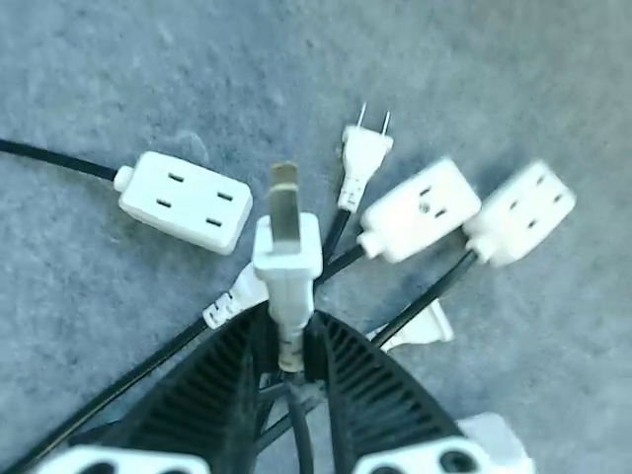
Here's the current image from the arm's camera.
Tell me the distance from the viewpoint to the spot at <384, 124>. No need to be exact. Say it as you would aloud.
Nine inches.
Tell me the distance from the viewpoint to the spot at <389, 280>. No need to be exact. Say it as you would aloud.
Eight inches.
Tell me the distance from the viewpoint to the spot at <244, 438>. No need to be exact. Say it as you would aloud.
Four inches.
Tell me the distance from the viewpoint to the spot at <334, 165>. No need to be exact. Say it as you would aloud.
Nine inches.
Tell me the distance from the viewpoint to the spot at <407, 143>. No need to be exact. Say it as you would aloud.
Nine inches.
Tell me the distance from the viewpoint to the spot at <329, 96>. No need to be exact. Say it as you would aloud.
Nine inches.
